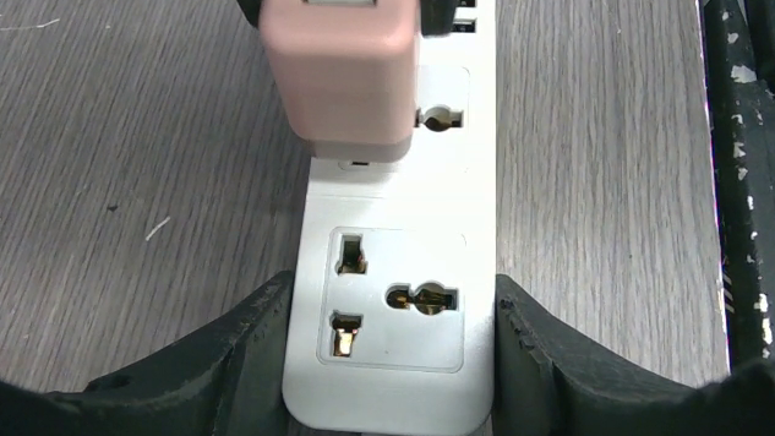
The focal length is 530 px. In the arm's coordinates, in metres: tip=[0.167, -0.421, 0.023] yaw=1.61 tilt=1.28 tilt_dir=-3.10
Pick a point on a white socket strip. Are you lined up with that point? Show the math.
White socket strip: pixel (394, 377)
Spot straight below the gripper: (387, 288)
Gap right in the image ≈ 0.002 m
Gap up in the image ≈ -0.027 m
Image right, in the arm's axes = (cos(yaw), sin(yaw)) = (cos(1.61), sin(1.61)) = (-0.039, 0.999)
Image up, in the arm's axes = (-sin(yaw), cos(yaw)) = (-0.999, -0.039)
Move = gap right · image right + gap up · image up = 0.002 · (-0.039, 0.999) + (-0.027) · (-0.999, -0.039) = (0.027, 0.003) m
Target = tip + move = (0.167, -0.421) + (0.027, 0.003) = (0.194, -0.418) m
Distance to move = √(0.027² + 0.003²) = 0.027 m
Lined up (within 0.02 m)? 0.027 ≥ 0.02, so no
